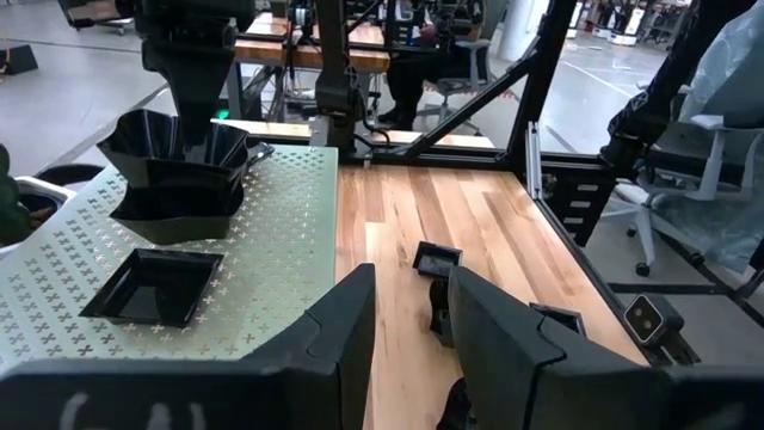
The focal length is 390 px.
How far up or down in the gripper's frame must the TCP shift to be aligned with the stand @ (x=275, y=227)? Down 0.065m
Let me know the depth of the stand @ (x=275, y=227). 0.332m
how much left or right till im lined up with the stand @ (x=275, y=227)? Left 0.104m
